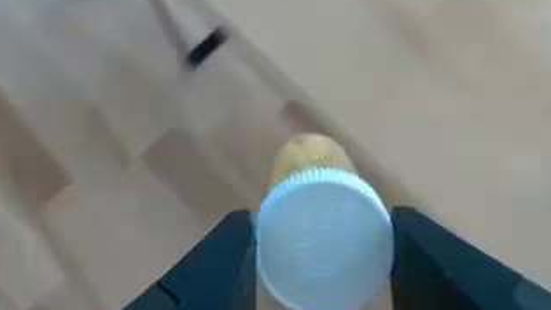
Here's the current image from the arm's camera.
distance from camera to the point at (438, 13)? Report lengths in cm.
24.7 cm.
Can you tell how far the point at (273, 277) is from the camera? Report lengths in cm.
9.9 cm.
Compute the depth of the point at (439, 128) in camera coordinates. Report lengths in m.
0.233 m.
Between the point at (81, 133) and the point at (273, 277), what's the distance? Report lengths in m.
0.335 m.
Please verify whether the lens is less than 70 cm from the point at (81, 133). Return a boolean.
True
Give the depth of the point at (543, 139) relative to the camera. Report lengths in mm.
229 mm.
